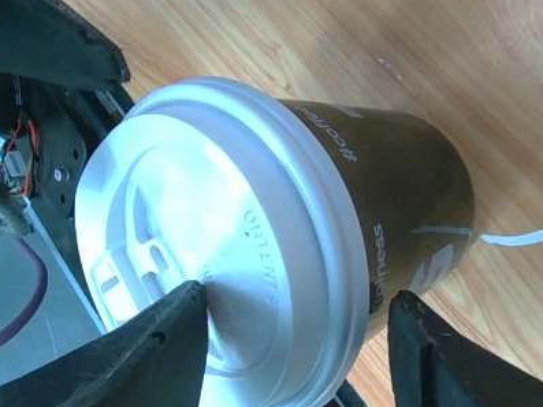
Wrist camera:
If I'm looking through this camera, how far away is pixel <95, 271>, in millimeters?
166
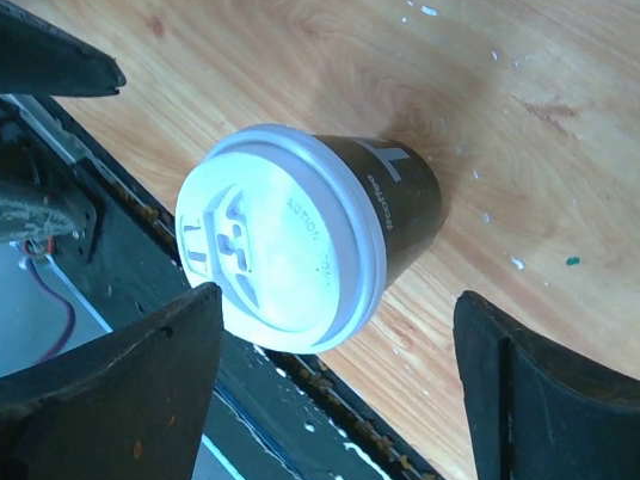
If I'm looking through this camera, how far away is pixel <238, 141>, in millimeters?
187
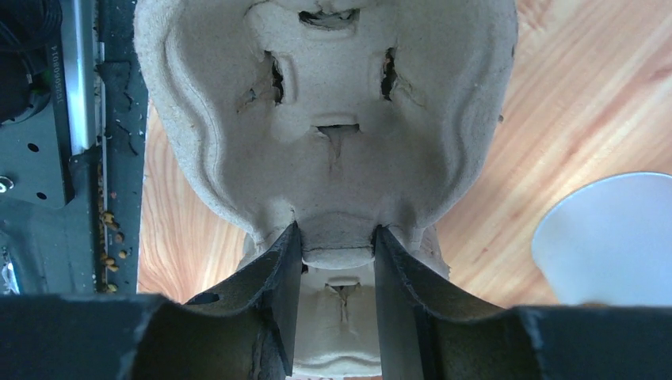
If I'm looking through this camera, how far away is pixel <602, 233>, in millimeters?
200
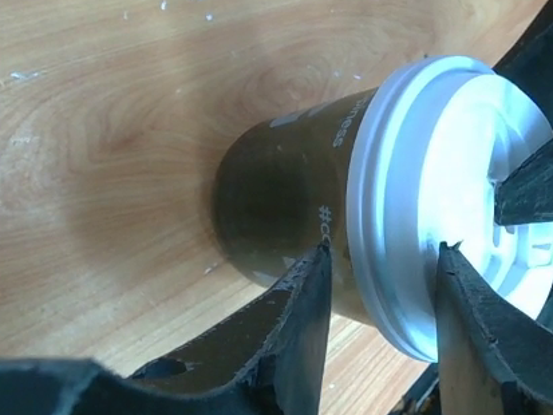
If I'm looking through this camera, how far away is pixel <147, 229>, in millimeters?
203
